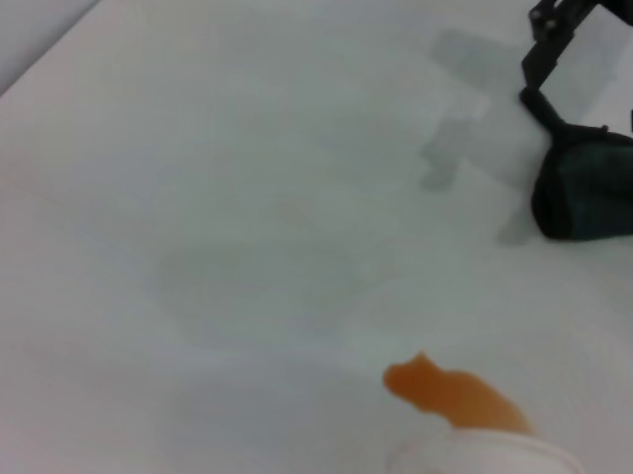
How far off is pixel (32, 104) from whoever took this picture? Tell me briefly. Roughly 474 millimetres from the viewpoint.
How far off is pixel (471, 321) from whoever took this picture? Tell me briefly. Roughly 401 millimetres from the viewpoint.
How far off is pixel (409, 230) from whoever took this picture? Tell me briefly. Roughly 440 millimetres from the viewpoint.
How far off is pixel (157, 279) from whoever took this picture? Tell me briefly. Roughly 396 millimetres from the viewpoint.
